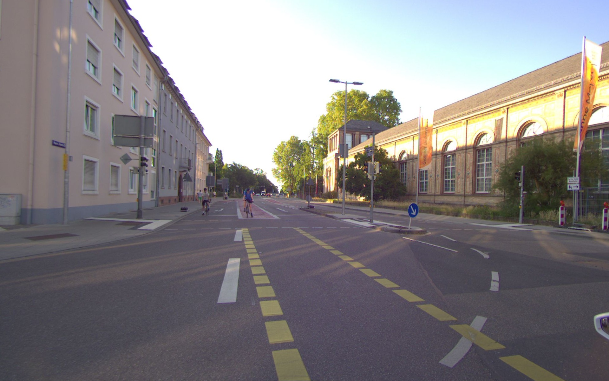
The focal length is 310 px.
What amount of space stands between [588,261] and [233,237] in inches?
374

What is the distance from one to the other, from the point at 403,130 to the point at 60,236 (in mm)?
42382

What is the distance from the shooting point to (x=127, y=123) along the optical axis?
16.0m

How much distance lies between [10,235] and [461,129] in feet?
117

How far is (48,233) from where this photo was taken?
959 cm

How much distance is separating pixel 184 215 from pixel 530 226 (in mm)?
18918

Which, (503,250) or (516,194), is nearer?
(503,250)

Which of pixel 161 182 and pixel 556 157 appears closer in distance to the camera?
pixel 556 157

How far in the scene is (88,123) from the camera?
15234mm

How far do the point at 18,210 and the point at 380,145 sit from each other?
3947 cm

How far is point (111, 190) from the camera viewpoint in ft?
58.5

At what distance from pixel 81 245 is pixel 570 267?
11757mm

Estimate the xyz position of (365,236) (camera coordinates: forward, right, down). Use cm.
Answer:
(1037, 196, 139)

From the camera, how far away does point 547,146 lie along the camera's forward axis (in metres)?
20.5

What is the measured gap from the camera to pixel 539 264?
6873 mm

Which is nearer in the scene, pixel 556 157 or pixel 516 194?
pixel 556 157

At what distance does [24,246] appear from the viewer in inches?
307

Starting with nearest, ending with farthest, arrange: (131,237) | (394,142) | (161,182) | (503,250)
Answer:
(503,250)
(131,237)
(161,182)
(394,142)

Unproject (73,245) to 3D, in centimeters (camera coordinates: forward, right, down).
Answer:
(829, -620, 135)

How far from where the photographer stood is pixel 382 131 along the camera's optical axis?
59807 mm

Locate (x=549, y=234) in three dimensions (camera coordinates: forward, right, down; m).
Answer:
(13.65, 10.62, 1.75)

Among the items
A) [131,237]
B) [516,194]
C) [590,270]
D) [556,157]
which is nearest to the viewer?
[590,270]

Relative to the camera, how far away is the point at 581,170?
20.3m
